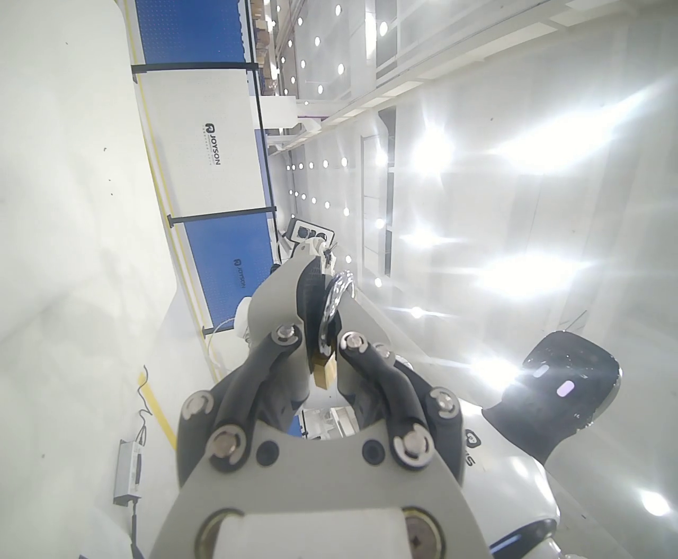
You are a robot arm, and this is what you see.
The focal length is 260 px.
Find the distance between the point at <108, 151> and the camera. [metres] Tell me briefly.
The camera is separated from the point at <108, 151> by 0.36 m.
Find the distance between the point at <520, 155> and the camera. [metres] Tell me briefly.
The camera is separated from the point at <520, 155> by 3.36 m.
Find the distance between the point at <191, 464> and the camera. [metres] Tell me briefly.
The camera is separated from the point at <191, 464> by 0.06 m.
Find the distance between the point at <553, 77> and the camera. [metres] Tell me briefly.
The camera is separated from the point at <553, 77> by 2.89 m.
Find the distance between the point at <196, 206> and the camera. [metres] Tell me briefly.
The camera is separated from the point at <196, 206> by 2.65 m.
